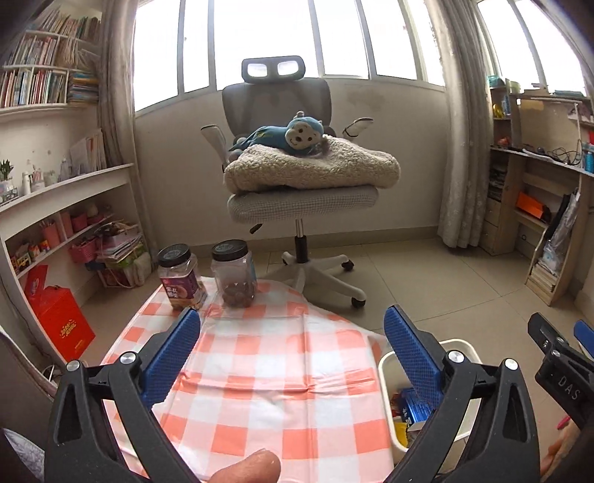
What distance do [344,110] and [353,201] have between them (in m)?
0.863

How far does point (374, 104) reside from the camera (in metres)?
1.135

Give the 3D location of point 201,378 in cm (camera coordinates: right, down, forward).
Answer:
(-18.0, 26.0, 37.2)

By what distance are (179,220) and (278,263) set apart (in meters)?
0.729

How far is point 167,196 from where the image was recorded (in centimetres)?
132.6

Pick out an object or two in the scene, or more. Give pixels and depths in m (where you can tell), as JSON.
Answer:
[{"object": "white trash bin", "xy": [388, 393]}, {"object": "grey office chair", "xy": [301, 197], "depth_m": 0.618}, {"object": "orange-checked tablecloth", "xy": [259, 372], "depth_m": 0.389}]

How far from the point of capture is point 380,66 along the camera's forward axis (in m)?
1.043

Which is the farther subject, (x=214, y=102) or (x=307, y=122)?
(x=214, y=102)

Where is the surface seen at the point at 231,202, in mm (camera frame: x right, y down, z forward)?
(-178, -128, 644)

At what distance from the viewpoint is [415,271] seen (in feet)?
3.616

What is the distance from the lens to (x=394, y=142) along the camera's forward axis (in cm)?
122.2

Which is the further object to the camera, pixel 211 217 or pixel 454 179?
pixel 211 217

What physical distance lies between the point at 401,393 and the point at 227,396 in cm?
37.1

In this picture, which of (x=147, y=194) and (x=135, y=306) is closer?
(x=135, y=306)

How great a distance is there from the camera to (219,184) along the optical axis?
132.1cm

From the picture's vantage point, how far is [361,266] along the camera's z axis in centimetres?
121.2

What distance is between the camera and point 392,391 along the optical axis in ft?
1.337

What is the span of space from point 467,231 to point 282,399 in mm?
1423
